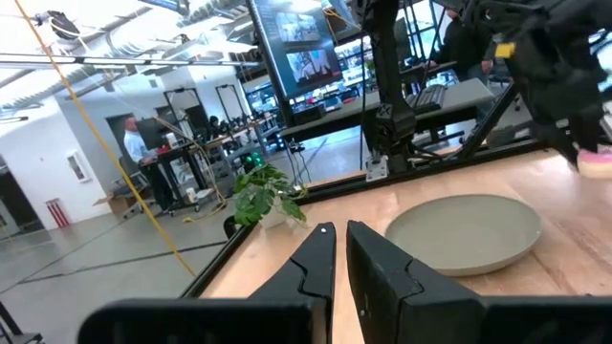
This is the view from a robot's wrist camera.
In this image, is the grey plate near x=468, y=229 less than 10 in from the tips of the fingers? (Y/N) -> N.
